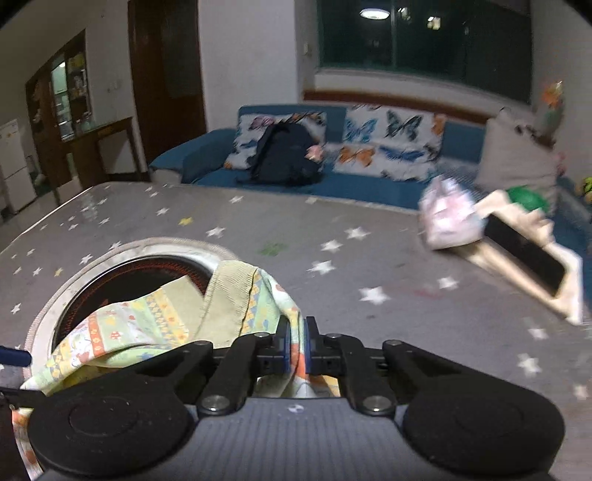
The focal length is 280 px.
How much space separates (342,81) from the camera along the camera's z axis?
2020 millimetres

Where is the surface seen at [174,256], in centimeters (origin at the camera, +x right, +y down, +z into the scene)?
(-17.2, 0.0, 36.7)

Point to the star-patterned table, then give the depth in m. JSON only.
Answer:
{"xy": [258, 221], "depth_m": 0.430}

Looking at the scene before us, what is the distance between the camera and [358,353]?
0.08 m

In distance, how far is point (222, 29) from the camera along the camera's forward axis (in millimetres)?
1516

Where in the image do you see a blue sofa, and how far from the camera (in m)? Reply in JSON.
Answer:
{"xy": [207, 155], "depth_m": 1.540}

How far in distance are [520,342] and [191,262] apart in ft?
1.37

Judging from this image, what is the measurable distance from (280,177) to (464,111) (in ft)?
4.82

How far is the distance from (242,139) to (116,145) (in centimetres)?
185.0

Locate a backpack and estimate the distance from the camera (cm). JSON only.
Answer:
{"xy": [285, 155], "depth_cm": 135.2}

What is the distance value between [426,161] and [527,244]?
4.380 feet

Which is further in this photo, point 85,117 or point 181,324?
point 85,117

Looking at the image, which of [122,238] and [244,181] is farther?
[244,181]

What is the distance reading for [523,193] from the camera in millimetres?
1104

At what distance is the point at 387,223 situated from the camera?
16.44 inches

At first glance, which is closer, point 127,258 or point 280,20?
point 127,258

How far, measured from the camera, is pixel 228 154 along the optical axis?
67.66 inches

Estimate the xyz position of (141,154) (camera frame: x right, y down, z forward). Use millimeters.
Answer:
(-1618, -1064, 2434)

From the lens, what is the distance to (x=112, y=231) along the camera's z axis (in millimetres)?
436

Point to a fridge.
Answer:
(13, 162)

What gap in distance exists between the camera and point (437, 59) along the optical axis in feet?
5.73
